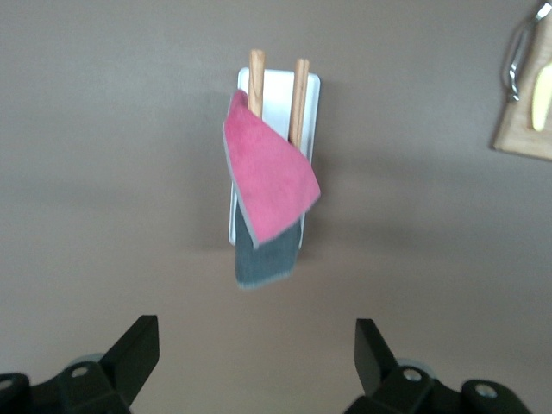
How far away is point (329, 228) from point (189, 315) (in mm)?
259

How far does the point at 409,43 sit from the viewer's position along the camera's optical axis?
42.4 centimetres

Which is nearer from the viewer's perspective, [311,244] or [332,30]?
[332,30]

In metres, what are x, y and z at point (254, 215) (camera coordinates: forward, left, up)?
(0.341, 0.025, -0.005)

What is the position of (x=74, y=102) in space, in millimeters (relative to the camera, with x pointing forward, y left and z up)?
(450, 277, 147)

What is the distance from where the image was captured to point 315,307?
520 millimetres

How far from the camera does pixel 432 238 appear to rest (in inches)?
19.21

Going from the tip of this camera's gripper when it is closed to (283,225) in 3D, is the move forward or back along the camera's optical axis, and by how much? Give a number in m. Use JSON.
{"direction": "forward", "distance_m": 0.198}

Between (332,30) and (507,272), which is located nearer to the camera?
(332,30)

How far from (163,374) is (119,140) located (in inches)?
15.20

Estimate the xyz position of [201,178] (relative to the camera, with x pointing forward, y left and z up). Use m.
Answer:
(0.474, 0.109, 0.045)

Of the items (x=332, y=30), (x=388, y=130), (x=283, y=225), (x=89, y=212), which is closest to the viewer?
(x=283, y=225)

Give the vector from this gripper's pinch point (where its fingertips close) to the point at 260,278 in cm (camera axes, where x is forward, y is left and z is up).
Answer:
(21.5, 1.0, -1.4)

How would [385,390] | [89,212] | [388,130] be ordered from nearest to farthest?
[385,390] → [388,130] → [89,212]

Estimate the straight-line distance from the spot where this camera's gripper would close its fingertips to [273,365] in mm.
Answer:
428

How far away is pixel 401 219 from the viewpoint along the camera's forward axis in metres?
0.482

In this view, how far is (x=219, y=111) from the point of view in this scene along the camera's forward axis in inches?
17.73

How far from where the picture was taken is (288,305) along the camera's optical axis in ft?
1.705

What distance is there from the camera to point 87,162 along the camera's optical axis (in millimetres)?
470

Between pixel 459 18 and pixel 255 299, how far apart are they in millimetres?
472

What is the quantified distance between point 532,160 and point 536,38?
0.508 ft

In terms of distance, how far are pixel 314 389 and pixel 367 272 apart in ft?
0.744

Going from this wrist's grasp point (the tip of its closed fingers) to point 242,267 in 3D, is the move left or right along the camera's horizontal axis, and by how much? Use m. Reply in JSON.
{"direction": "left", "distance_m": 0.029}

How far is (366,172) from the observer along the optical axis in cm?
46.7

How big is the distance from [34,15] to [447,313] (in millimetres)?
711

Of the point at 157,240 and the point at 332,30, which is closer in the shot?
the point at 332,30

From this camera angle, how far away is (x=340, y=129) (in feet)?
1.487
